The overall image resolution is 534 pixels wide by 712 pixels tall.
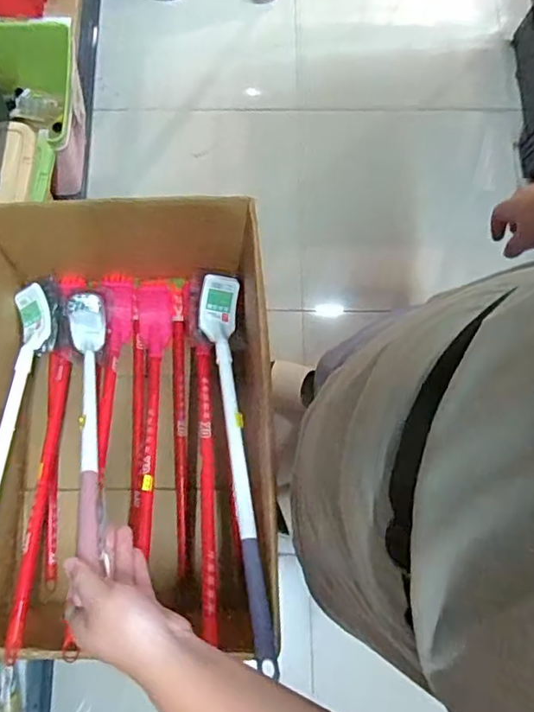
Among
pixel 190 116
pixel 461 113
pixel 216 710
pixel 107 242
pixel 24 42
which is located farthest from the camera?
pixel 461 113

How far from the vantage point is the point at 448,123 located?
177.2cm

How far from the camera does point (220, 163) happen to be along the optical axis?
162.0 cm

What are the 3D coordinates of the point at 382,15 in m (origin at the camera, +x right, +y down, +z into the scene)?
(0.362, -1.116, 1.891)

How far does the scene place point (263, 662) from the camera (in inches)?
25.02

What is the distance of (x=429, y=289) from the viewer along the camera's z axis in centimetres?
168.8

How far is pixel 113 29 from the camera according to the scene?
1.653 metres

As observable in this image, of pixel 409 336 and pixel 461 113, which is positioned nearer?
pixel 409 336

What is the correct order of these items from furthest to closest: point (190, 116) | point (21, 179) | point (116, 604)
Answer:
1. point (190, 116)
2. point (21, 179)
3. point (116, 604)

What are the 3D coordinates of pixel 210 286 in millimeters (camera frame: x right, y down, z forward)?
(-90, -107, 849)

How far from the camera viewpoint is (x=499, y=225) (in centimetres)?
71.8

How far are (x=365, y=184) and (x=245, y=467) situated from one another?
122.6 centimetres

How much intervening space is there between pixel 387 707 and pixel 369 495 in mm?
360

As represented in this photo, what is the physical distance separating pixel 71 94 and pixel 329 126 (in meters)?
0.799

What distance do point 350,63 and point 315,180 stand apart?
0.421 m

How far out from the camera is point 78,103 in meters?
1.228

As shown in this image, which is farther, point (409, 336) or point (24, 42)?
point (24, 42)

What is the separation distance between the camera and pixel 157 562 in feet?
3.032

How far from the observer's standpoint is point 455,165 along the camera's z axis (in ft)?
5.808

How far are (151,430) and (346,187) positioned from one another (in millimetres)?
1187

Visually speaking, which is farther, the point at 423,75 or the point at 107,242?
the point at 423,75

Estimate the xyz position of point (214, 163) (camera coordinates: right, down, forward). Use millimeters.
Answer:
(-160, -558, 1619)

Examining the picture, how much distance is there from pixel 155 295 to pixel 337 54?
4.239ft
